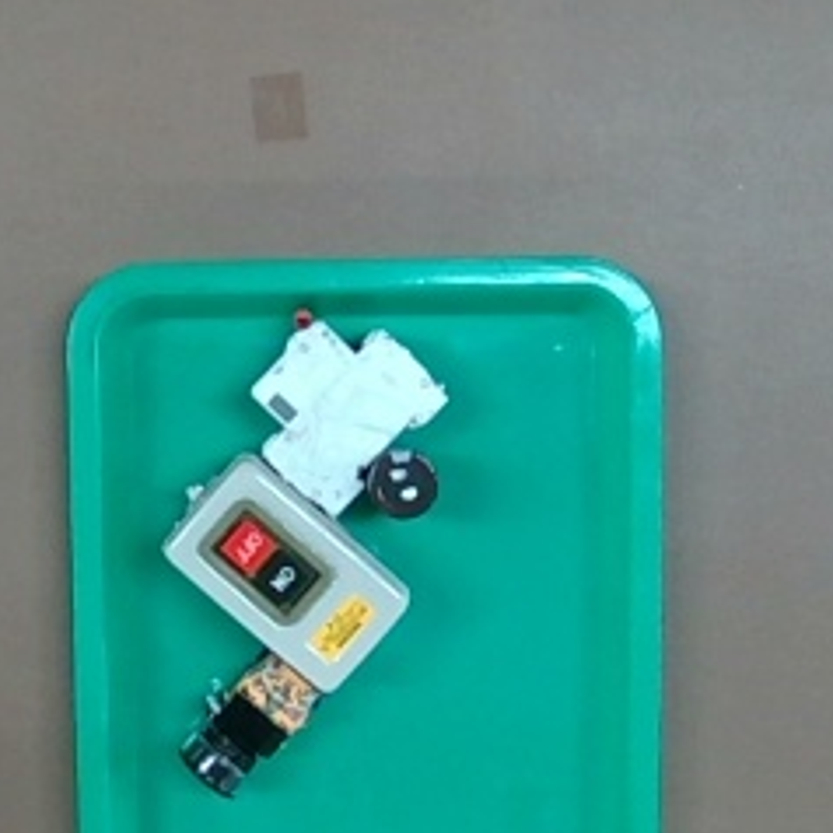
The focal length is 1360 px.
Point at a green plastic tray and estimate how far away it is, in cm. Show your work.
Location: (456, 824)
Edge pixels: (75, 627), (659, 620)
Span in pixels = √((659 − 75)² + (627 − 620)²) = 584 px
Actual span ≈ 26.2 cm
Depth = focal length × actual span ÷ span in pixels = 1360 × 26.2 ÷ 584 = 61.0 cm
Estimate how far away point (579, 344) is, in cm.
62.2
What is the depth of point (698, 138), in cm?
61.9
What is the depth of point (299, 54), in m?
0.62
